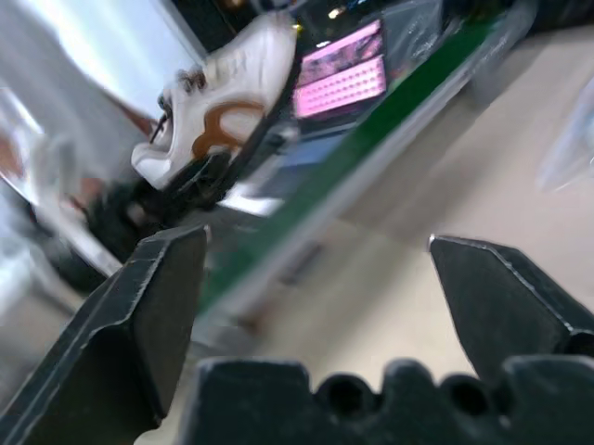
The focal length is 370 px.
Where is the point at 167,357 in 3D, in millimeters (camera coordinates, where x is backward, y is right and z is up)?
(-71, -25, -27)

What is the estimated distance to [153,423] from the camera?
71 millimetres

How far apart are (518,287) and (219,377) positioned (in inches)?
2.30

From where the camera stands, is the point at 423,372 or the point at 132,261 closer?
the point at 423,372

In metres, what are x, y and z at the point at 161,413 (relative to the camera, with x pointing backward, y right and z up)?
(-0.069, -0.025, -0.037)

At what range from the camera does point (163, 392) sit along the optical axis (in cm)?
6.9

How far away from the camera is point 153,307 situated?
66 millimetres

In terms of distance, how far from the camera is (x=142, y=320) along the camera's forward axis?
6.2 centimetres

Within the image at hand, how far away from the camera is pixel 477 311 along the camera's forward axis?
0.273 feet

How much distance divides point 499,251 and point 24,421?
8.7 cm

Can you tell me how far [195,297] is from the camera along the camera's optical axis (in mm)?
93

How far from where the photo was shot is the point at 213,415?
1.68 inches

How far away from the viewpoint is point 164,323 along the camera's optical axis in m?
0.071

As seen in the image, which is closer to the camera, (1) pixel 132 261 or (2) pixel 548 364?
(2) pixel 548 364

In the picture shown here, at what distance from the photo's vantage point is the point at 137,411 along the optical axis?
2.64 inches

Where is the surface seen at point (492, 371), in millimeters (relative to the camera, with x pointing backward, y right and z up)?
(-77, 42, -32)

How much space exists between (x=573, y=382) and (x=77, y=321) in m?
0.075

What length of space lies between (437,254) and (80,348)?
8.9 cm

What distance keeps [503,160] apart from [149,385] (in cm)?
43.1

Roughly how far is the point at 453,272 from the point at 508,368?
45 millimetres
